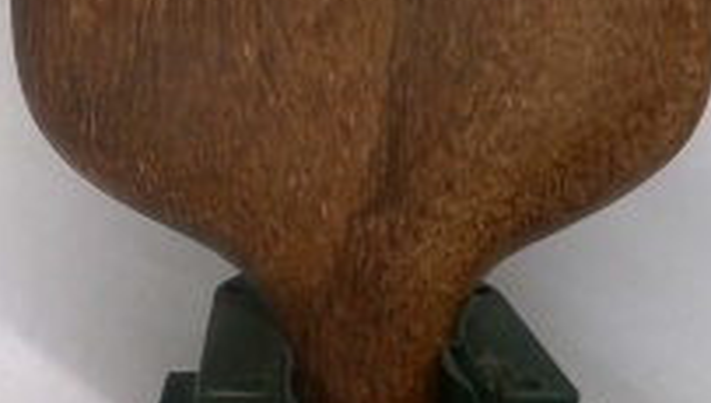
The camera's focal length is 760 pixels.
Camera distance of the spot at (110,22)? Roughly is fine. approximately 8 cm
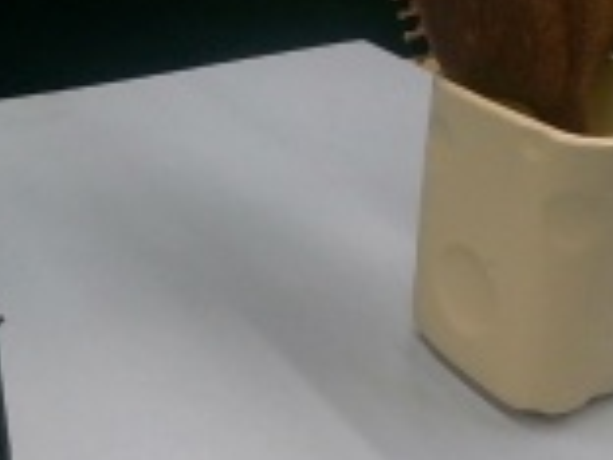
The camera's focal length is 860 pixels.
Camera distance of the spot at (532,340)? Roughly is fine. approximately 28 cm
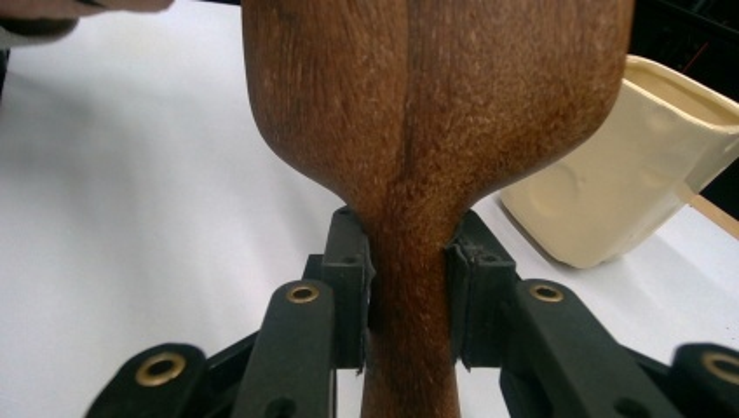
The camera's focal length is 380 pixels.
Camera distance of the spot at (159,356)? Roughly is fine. approximately 6 cm
